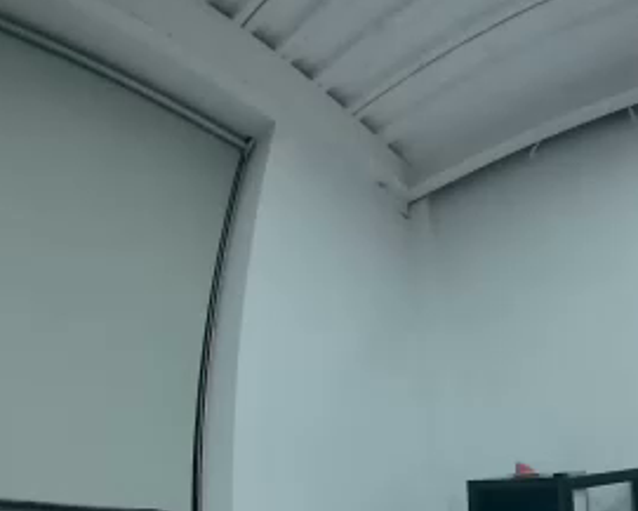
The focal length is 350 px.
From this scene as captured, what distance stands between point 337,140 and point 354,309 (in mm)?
879

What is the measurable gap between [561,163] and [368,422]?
162.7cm

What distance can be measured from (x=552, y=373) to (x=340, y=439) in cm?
93.4

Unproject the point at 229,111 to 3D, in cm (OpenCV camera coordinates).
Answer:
(-39.6, -62.5, 163.3)

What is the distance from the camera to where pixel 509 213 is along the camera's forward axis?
1.75 meters

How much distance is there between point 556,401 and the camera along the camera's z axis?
3.745 ft

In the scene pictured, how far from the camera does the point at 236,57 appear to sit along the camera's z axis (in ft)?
5.30

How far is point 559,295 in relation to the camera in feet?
4.42

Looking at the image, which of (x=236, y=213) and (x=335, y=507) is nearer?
(x=335, y=507)

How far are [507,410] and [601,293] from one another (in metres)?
0.67

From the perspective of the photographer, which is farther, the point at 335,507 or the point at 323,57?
the point at 323,57

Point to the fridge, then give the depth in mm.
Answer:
[561, 507], 691 mm

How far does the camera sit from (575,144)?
5.315ft

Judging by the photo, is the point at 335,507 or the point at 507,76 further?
the point at 507,76

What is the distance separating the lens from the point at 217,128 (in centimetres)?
166.8

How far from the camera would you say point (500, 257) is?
167.3cm

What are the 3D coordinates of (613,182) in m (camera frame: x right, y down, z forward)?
(1.328, -0.442, 1.369)

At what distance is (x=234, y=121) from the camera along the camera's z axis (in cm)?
167.2
